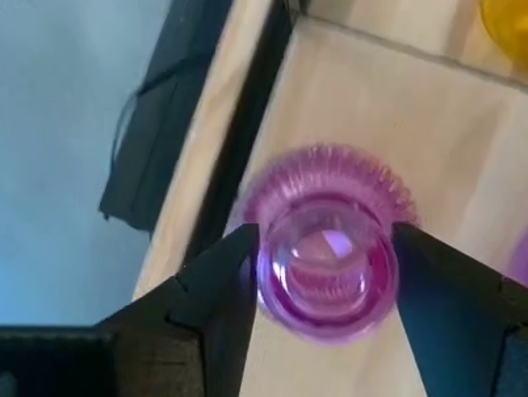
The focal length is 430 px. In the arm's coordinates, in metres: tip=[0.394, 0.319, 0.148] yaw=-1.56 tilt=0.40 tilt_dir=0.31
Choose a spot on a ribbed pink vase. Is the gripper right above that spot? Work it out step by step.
Ribbed pink vase: pixel (322, 296)
Spot straight below the gripper: (331, 243)
Gap right in the picture ≈ -0.001 m
Gap up in the picture ≈ -0.009 m
Picture right, in the arm's axes = (cos(yaw), sin(yaw)) = (cos(-1.56), sin(-1.56)) = (0.011, -1.000)
Picture up, in the arm's axes = (-sin(yaw), cos(yaw)) = (1.000, 0.011)
Move = gap right × picture right + gap up × picture up = -0.001 × (0.011, -1.000) + (-0.009) × (1.000, 0.011) = (-0.009, 0.001) m
Target = tip + move = (0.394, 0.319) + (-0.009, 0.001) = (0.385, 0.320) m
Length of the move = √((-0.009)² + 0.001²) = 0.009 m
Lined up (within 0.02 m)? 0.009 < 0.02, so yes
